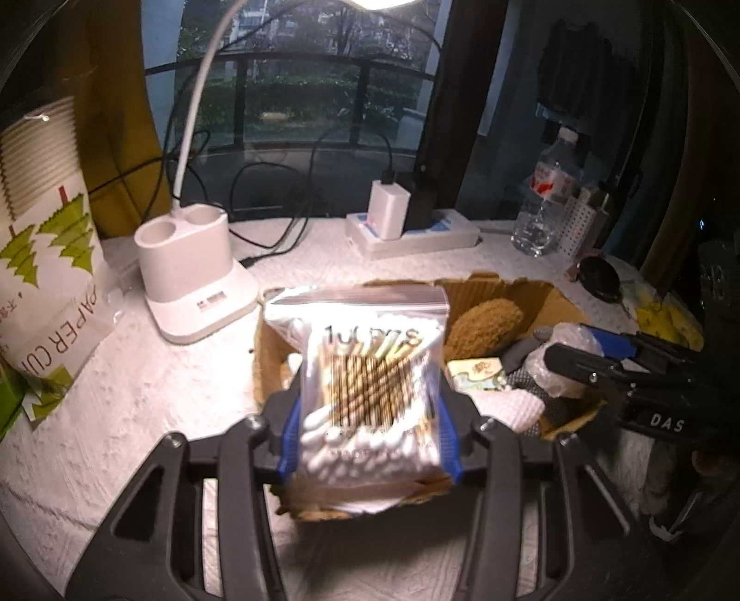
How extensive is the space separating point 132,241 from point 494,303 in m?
0.409

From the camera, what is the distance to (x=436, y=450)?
8.6 cm

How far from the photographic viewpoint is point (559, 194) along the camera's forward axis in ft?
1.097

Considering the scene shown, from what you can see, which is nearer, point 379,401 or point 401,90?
point 379,401

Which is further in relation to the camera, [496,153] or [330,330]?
[496,153]

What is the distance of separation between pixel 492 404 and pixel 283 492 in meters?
0.116

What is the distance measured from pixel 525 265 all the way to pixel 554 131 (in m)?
1.648

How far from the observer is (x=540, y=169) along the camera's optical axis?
1.121 feet

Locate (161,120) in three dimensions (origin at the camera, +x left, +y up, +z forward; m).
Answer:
(0.262, 0.225, 0.232)

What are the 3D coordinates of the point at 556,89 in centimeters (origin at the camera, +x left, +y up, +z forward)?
(-101.1, 112.4, 94.5)

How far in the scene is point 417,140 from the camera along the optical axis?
0.445 metres

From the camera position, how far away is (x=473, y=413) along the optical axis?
85 mm

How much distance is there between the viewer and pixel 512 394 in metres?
0.145

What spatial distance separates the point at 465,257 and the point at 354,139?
0.823 ft

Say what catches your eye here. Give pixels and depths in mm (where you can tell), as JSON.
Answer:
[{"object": "cardboard box", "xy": [527, 296], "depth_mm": 235}, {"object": "small tissue pack", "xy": [477, 372], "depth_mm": 192}, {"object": "paper cup pack", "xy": [42, 259]}]

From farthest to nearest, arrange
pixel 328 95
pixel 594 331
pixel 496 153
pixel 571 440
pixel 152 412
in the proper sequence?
1. pixel 496 153
2. pixel 328 95
3. pixel 594 331
4. pixel 152 412
5. pixel 571 440

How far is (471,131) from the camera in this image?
39.5 cm

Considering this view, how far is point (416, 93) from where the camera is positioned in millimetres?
380
